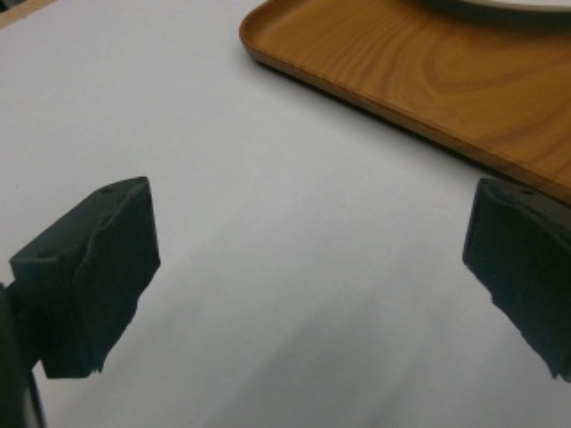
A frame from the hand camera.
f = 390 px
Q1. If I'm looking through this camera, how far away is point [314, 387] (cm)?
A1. 11.8

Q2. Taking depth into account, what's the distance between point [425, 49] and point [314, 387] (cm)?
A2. 18.1

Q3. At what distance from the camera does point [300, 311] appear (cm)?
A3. 13.4

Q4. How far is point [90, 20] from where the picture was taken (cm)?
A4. 31.2

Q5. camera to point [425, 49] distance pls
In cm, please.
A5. 20.8

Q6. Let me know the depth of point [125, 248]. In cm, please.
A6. 8.3

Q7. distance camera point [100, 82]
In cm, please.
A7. 24.6

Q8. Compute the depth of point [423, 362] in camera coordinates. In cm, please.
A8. 11.8

